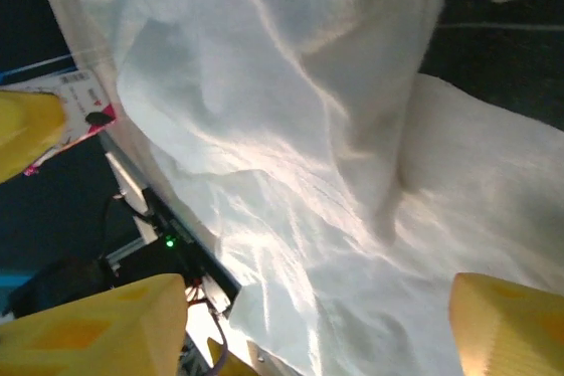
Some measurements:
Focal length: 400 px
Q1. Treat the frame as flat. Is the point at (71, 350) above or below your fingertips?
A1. Below.

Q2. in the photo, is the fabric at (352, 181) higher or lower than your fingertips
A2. Higher.

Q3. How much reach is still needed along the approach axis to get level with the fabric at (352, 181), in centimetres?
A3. 2.1

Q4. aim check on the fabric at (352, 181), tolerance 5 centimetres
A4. Yes.

